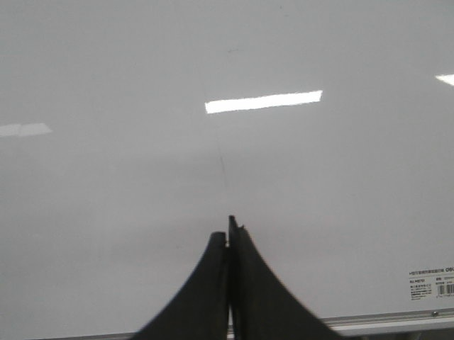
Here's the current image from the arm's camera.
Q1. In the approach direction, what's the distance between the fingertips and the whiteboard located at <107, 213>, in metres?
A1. 0.19 m along the approach axis.

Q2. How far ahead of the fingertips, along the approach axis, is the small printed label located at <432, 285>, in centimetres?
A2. 17 cm forward.

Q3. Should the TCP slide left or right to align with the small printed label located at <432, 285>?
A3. I'm going with right.

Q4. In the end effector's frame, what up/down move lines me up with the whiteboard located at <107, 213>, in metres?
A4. Go 0.09 m down.

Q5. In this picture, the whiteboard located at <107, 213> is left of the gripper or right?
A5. I'd say left.

